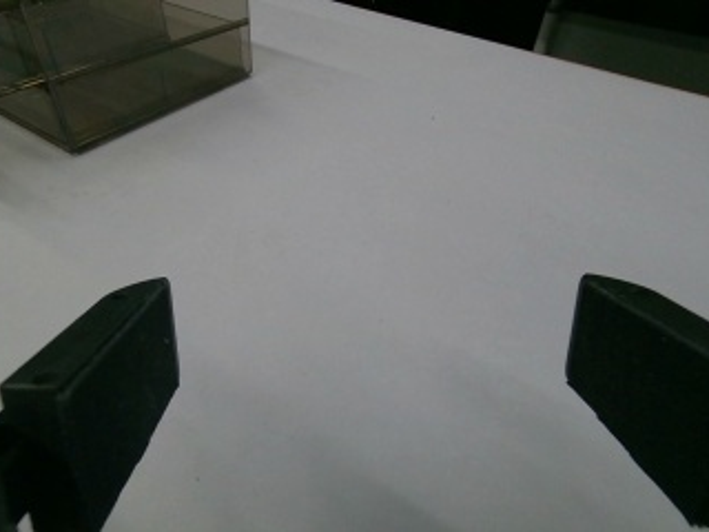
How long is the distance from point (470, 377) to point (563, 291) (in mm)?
61

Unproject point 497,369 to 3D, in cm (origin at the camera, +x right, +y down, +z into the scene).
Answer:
(4.7, 3.4, 16.0)

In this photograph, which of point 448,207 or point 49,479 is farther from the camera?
point 448,207

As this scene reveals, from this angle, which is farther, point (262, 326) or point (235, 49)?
point (235, 49)

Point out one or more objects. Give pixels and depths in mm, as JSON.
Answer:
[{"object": "box", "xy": [85, 67], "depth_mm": 217}]

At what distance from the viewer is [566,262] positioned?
0.202 m

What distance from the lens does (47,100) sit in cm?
21.5

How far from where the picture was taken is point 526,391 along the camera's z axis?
0.155 meters

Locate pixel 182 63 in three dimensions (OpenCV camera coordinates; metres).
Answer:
(-0.096, -0.114, 0.264)

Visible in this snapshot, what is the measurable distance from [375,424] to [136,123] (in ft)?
0.689

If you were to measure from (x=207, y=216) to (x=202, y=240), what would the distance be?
17 millimetres

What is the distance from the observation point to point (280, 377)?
15.0 centimetres

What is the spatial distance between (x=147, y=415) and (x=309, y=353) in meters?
0.082

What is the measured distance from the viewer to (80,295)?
16.9cm

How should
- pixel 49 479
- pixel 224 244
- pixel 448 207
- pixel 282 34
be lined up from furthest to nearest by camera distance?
pixel 282 34
pixel 448 207
pixel 224 244
pixel 49 479

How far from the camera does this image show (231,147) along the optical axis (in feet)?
0.821

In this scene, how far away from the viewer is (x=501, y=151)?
266 millimetres

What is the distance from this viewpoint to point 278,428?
0.138m
